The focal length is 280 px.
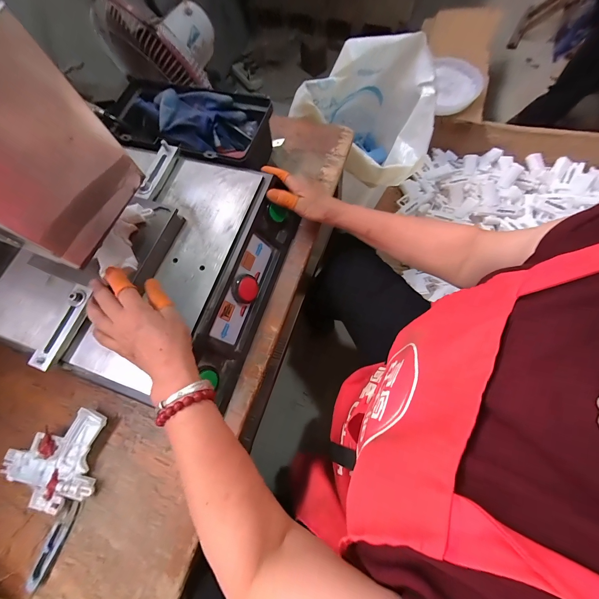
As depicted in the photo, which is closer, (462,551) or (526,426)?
(462,551)

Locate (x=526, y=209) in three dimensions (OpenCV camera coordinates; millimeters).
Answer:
(687, -271, 851)

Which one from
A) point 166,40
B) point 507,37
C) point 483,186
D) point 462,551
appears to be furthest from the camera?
point 507,37

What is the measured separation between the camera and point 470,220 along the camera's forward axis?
2.883 ft

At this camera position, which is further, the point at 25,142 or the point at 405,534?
the point at 25,142

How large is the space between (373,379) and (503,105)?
1.305 metres

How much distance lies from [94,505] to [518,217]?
1180 mm

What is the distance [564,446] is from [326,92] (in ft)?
2.539

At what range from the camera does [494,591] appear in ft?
0.398

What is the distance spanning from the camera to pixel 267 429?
3.088ft

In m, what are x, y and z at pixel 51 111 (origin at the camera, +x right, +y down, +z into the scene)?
(-0.203, -0.154, 0.231)

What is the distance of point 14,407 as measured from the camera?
18.09 inches

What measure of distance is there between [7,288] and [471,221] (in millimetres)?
1097

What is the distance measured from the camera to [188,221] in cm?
43.1

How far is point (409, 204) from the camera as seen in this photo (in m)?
0.944

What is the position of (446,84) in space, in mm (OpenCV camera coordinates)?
(464, -678, 887)

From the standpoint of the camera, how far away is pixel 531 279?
0.744ft

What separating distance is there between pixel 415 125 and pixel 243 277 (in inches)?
20.69

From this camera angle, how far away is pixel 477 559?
0.133 m

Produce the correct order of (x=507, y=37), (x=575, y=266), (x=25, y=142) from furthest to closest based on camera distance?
(x=507, y=37) → (x=25, y=142) → (x=575, y=266)

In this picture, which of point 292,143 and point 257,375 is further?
point 292,143

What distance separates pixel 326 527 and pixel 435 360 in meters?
0.321

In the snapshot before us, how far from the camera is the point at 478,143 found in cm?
95.4
